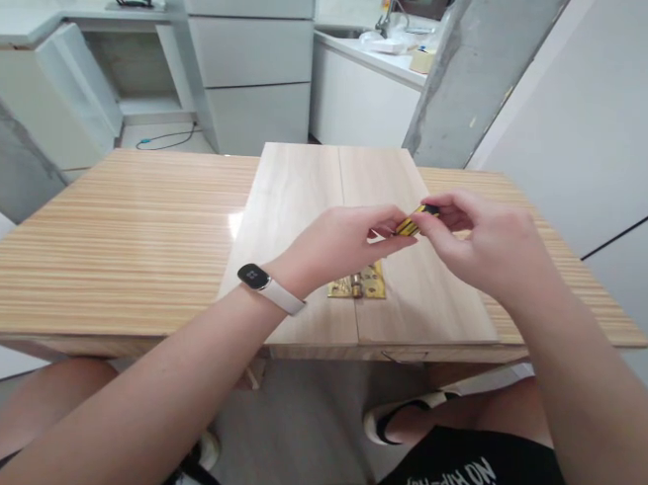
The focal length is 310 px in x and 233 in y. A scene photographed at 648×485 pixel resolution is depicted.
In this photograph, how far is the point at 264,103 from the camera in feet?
4.70

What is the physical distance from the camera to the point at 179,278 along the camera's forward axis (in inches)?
16.33

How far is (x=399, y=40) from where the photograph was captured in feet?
3.47

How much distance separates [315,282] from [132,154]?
22.87 inches

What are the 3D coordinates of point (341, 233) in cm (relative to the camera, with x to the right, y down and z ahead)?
(1.6, -1.2, 28.7)

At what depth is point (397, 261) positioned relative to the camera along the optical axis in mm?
452

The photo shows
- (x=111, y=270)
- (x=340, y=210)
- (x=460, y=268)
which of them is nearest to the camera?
(x=460, y=268)

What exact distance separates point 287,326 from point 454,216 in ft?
0.82

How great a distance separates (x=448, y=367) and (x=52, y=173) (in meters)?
1.27

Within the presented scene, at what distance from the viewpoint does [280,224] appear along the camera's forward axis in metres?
0.49

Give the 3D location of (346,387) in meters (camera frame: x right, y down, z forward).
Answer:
(0.067, 0.551, 0.992)

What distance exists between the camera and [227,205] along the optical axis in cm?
51.7

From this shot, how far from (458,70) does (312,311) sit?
767 millimetres

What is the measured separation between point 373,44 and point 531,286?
51.97 inches

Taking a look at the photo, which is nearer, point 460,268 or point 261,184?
point 460,268

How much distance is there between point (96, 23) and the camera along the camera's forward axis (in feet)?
4.69

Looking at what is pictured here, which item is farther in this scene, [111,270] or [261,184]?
[261,184]

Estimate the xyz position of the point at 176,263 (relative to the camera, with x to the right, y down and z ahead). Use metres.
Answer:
(-0.198, 0.035, 0.431)

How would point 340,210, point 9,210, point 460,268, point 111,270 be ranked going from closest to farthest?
point 460,268 → point 340,210 → point 111,270 → point 9,210

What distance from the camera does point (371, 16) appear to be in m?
1.66

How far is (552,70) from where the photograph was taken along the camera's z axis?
53.3cm

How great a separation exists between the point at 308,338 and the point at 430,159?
2.521 ft
